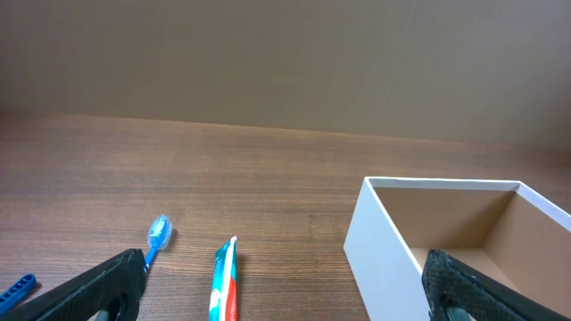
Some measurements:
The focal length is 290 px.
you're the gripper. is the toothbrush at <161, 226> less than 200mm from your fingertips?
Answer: No.
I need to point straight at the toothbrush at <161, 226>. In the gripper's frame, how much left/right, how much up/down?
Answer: Left by 5.2in / down by 5.0in.
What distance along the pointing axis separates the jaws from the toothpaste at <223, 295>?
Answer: About 4.0in.
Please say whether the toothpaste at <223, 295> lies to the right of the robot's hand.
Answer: No.
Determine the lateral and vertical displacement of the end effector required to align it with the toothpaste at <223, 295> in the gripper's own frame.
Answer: Left by 2.1in / down by 5.6in.
